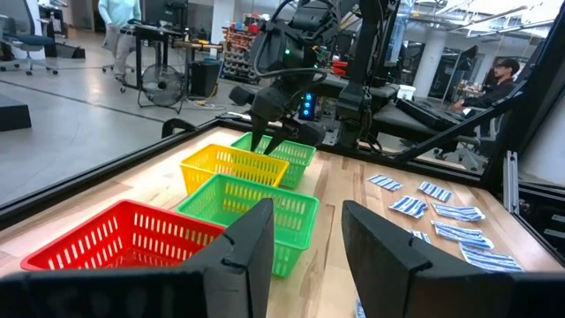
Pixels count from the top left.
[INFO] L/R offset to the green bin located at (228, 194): 0.096 metres to the left.
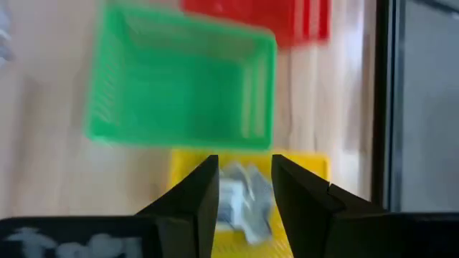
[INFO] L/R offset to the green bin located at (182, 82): 0.059 metres to the left.
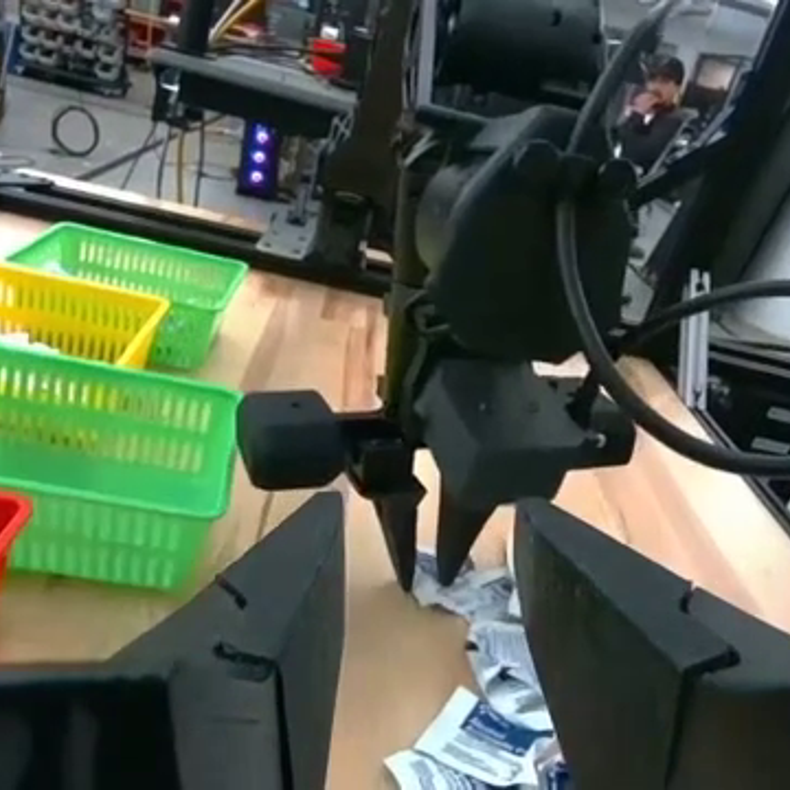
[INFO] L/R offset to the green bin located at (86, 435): 0.171 metres to the left.
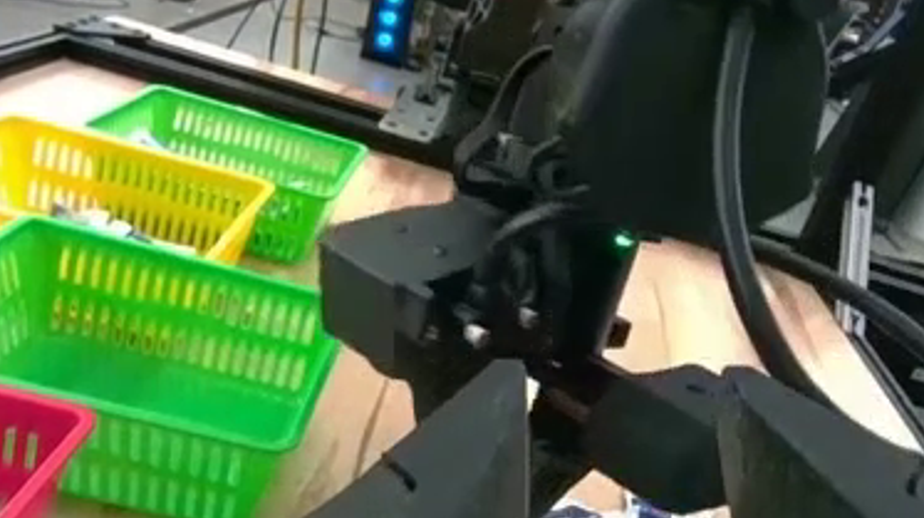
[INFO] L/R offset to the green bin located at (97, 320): 0.233 metres to the left.
